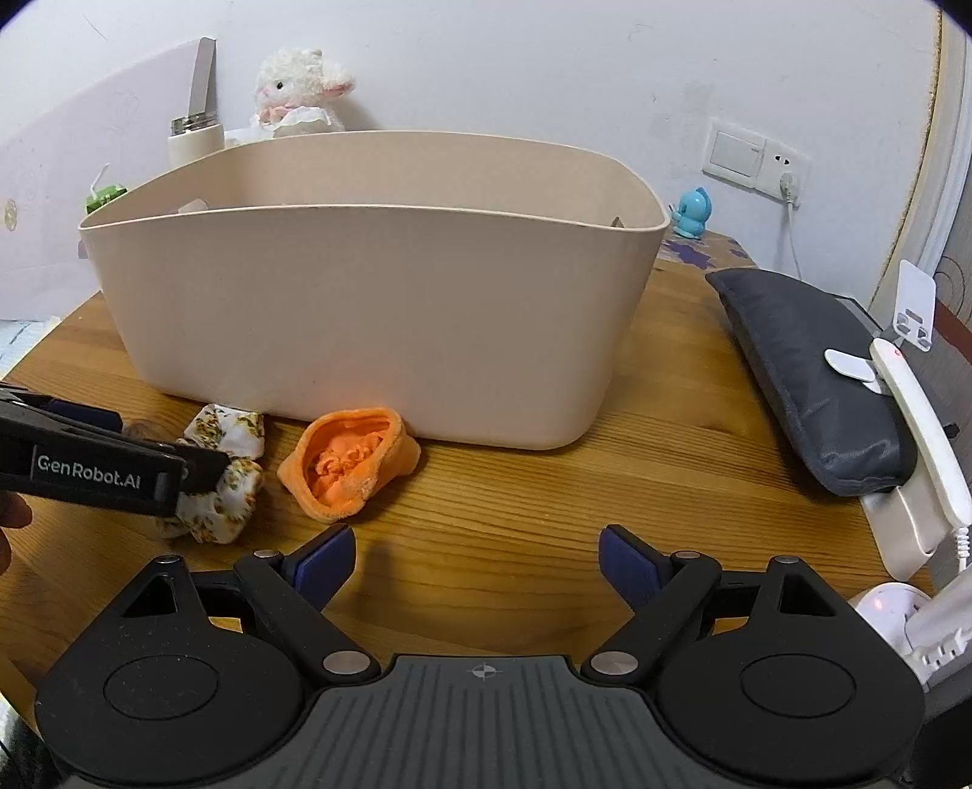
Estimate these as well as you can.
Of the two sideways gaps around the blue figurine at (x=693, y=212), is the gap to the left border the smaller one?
no
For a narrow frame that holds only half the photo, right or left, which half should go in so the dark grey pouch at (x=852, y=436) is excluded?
left
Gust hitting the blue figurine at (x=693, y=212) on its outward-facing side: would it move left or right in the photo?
left
